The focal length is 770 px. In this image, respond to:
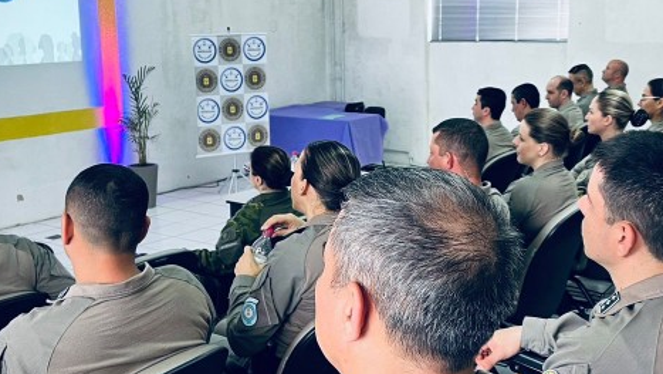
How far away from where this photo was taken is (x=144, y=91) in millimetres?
7621

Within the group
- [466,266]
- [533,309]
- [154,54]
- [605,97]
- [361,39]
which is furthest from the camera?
[361,39]

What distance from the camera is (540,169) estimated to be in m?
3.66

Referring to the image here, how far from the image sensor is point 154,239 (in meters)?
6.11

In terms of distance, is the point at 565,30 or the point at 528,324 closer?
the point at 528,324

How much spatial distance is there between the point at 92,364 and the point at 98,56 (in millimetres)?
5841

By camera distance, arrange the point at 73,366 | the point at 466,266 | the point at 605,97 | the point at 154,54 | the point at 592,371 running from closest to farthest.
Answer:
the point at 466,266 < the point at 592,371 < the point at 73,366 < the point at 605,97 < the point at 154,54

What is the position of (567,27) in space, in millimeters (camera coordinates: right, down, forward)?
(2468, -1665, 7926)

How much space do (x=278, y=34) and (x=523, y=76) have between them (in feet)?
9.24

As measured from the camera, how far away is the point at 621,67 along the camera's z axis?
6.85 m

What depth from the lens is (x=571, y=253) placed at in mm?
3227

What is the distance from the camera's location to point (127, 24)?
739cm

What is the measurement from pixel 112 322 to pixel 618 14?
22.5ft

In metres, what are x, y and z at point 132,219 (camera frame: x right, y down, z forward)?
(-0.50, 0.08, 1.98)

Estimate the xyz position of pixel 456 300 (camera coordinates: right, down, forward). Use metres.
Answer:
(0.15, 0.14, 0.93)

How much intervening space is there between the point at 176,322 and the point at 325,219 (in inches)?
28.0

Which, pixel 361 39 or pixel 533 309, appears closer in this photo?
pixel 533 309

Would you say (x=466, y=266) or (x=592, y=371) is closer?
(x=466, y=266)

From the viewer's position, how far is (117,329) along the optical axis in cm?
180

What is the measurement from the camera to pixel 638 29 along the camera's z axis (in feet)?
24.1

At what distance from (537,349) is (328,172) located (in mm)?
988

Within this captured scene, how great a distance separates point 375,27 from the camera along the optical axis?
9198mm

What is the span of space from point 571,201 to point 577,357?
6.92ft
